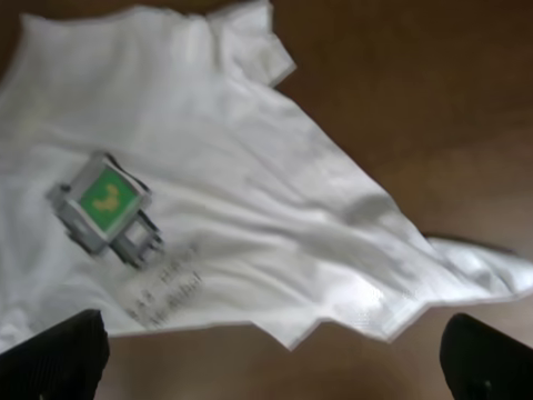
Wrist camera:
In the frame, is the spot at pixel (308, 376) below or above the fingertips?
Below.

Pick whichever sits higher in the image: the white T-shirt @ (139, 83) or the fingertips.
The white T-shirt @ (139, 83).

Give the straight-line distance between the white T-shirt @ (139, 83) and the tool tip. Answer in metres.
0.391 m.

